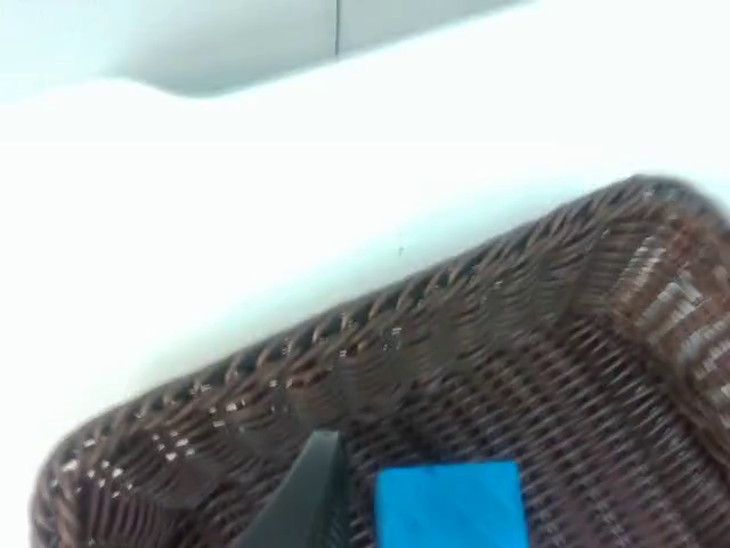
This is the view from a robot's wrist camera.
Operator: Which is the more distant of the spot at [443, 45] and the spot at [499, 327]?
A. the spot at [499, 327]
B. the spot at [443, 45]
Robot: B.
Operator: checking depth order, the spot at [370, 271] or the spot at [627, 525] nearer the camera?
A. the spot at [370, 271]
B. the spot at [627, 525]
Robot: B.
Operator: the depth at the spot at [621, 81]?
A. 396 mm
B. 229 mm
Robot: A.
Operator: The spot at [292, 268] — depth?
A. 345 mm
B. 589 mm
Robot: A.
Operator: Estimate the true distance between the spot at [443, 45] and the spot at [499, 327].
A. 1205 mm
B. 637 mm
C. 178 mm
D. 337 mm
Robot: C.
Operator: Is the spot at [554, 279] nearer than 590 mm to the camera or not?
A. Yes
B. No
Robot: A.
